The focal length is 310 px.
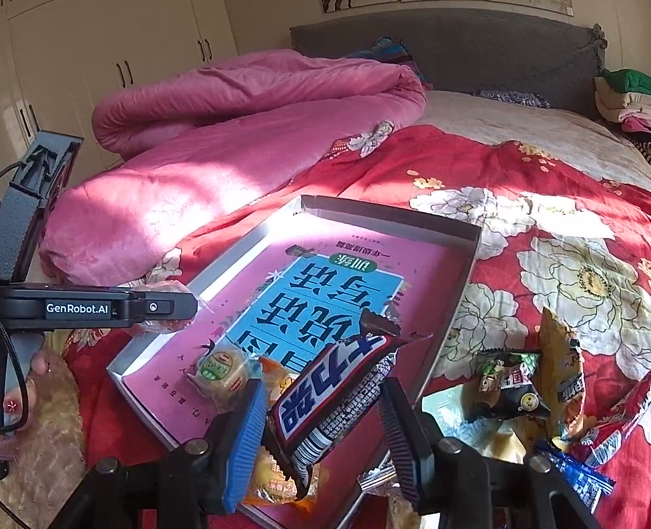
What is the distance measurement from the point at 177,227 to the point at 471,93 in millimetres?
1834

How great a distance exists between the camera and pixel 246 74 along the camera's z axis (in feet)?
2.28

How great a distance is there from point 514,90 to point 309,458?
6.734 feet

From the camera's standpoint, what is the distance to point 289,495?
5.03 inches

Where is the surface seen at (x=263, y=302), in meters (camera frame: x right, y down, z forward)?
(-0.058, 0.035, 0.286)

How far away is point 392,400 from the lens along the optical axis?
0.312 ft

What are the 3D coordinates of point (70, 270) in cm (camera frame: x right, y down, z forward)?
(-34.0, -0.6, 31.6)

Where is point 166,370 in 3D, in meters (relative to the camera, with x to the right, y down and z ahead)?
(-0.139, 0.088, 0.235)

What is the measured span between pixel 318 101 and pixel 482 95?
1219 millimetres

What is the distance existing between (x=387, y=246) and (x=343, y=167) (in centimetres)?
24.8

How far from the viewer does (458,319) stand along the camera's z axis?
243 mm

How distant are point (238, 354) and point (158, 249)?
0.854 feet

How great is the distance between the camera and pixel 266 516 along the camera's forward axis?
0.13m

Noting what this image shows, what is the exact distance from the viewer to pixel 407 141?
0.60 meters

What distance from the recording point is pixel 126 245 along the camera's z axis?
0.36 meters

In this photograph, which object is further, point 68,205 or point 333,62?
point 333,62

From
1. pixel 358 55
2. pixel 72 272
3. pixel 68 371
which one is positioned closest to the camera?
pixel 68 371

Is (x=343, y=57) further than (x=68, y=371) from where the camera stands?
Yes

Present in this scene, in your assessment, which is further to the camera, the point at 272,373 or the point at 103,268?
the point at 103,268

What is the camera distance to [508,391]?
0.15m

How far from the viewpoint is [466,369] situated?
19.8cm

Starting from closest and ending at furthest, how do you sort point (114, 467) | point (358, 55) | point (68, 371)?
point (114, 467) → point (68, 371) → point (358, 55)

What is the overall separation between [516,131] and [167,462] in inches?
40.38
